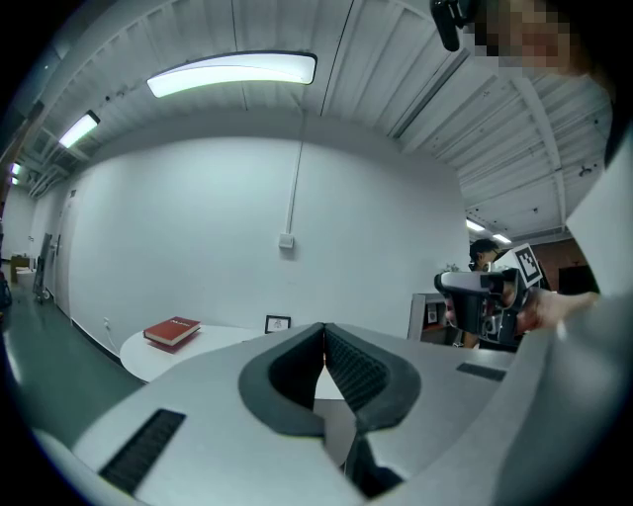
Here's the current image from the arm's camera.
the point at <255, 137> camera distance (cm): 100.1
nearest pick (the point at <450, 199>, the point at <267, 316>): point at <267, 316>
wall box position in the image: <286, 241>
